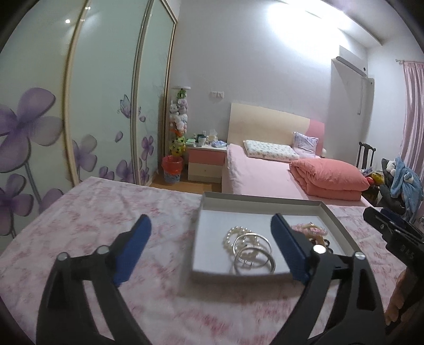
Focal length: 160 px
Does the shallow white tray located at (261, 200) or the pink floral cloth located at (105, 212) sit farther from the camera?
The shallow white tray.
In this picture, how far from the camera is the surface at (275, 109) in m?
Approx. 2.01 metres.
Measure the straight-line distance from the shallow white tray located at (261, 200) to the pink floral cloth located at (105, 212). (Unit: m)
Approx. 0.36 metres.
